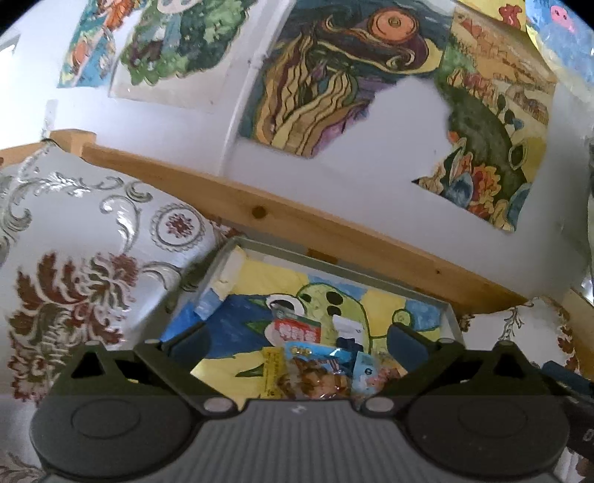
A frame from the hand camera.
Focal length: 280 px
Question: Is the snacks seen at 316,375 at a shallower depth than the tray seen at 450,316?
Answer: Yes.

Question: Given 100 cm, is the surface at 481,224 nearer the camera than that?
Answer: Yes.

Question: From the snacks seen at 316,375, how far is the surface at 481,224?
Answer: 40.4 cm.

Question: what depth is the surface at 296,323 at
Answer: 29.4 cm.

